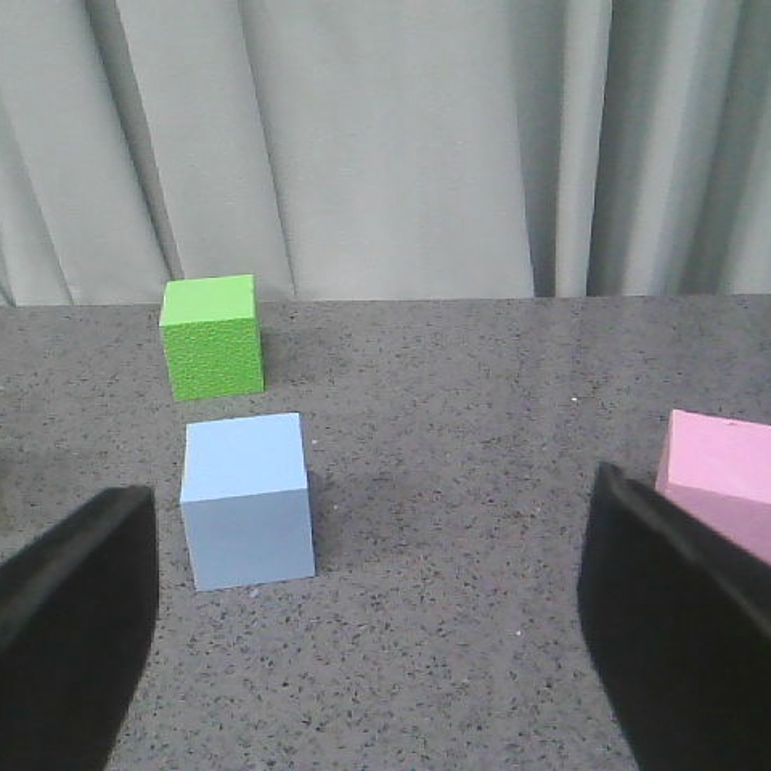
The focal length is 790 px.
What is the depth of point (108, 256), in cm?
62.9
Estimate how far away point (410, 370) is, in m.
0.56
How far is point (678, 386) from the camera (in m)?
0.53
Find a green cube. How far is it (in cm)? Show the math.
Position in the image: (209, 314)
Edges: (204, 279), (216, 395)
Size in pixels = sqrt((216 - 204)^2 + (395 - 279)^2) = 117 px
Physical size: about 8.2 cm
Distance = focal length * physical size / size in pixels = 790 * 8.2 / 117 = 55.4 cm
